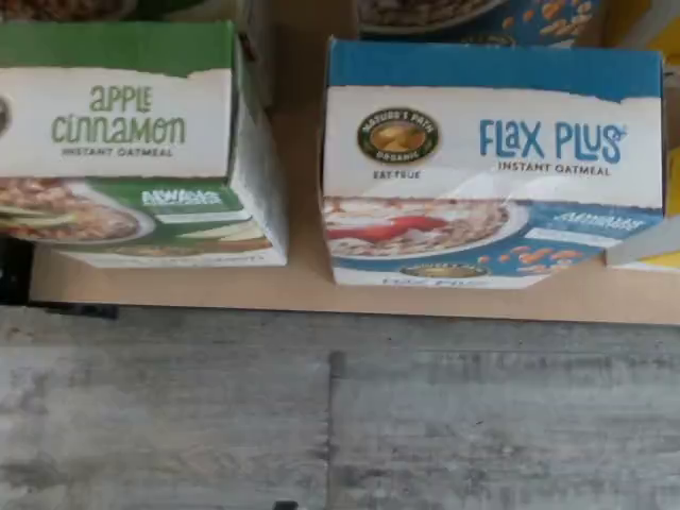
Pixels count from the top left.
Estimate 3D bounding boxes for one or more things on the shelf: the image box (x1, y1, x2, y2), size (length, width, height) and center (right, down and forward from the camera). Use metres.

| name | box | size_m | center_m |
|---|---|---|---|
| blue oatmeal box | [323, 40, 663, 289] | [0.119, 0.083, 0.207] | [0.057, -0.027, 0.331] |

